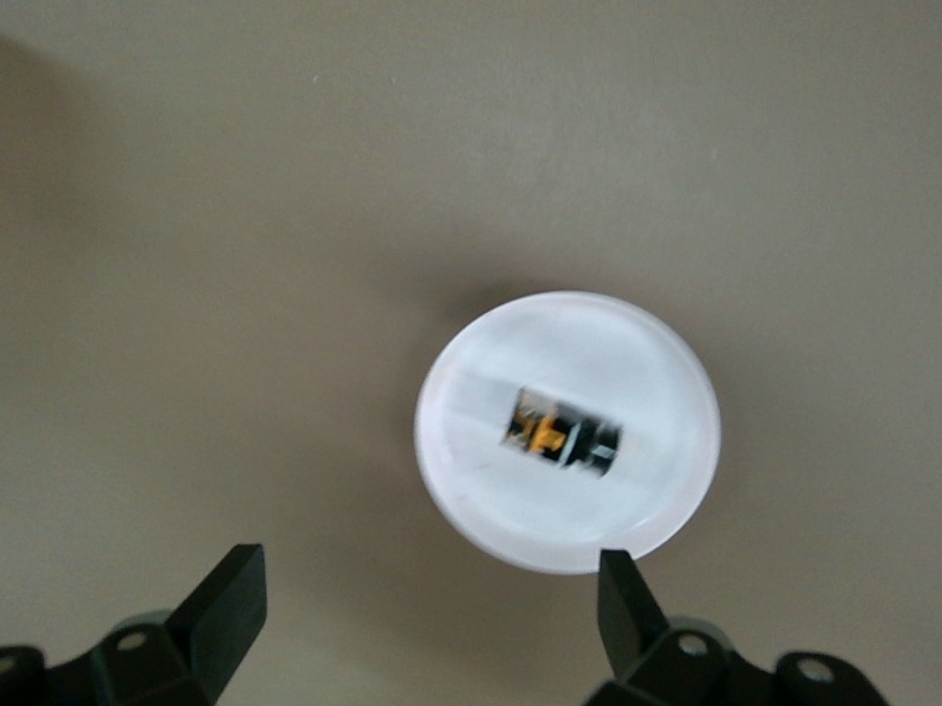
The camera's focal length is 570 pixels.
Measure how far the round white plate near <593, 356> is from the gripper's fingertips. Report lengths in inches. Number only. 8.3
